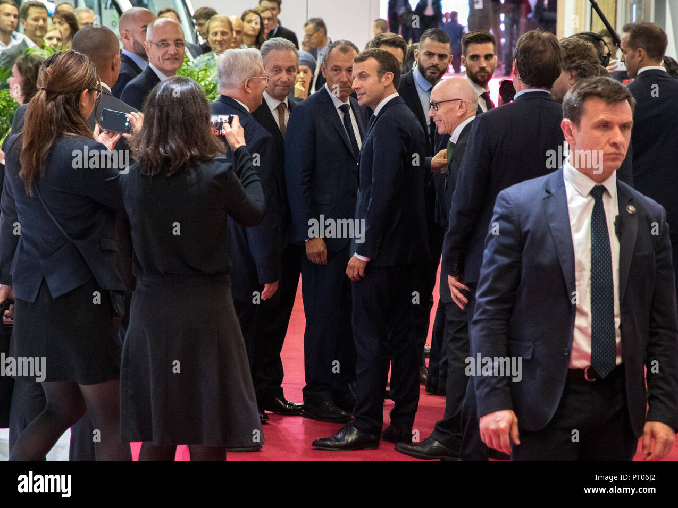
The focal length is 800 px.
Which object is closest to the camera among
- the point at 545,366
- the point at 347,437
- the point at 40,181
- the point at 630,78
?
the point at 545,366

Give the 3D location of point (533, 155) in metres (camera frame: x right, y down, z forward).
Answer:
(0.72, -0.36, 2.95)

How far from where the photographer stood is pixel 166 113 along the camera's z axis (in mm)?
2418

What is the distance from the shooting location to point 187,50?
276 inches

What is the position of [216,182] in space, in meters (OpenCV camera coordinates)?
(-0.37, -0.21, 2.39)

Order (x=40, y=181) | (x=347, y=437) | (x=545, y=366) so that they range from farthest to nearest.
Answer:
(x=347, y=437) > (x=40, y=181) > (x=545, y=366)

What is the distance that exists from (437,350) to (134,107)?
2108 millimetres

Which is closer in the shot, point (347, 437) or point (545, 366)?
point (545, 366)

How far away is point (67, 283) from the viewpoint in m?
2.56

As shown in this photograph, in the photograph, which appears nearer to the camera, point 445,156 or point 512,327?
point 512,327

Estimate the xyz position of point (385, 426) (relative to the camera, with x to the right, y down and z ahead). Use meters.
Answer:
(0.23, 0.84, 3.90)

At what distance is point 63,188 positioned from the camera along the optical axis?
2.55 metres

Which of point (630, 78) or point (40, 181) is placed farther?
point (630, 78)

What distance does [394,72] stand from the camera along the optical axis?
3.61m

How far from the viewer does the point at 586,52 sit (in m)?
3.43

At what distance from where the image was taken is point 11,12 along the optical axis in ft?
22.3

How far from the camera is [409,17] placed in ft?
35.1

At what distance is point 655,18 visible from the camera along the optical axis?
1002 centimetres

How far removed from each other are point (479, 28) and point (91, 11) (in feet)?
17.8

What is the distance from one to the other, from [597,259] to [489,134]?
3.58 ft

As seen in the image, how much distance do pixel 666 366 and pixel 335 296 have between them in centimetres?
219

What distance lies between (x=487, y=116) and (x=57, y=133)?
152cm

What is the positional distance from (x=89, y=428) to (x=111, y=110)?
1.17m
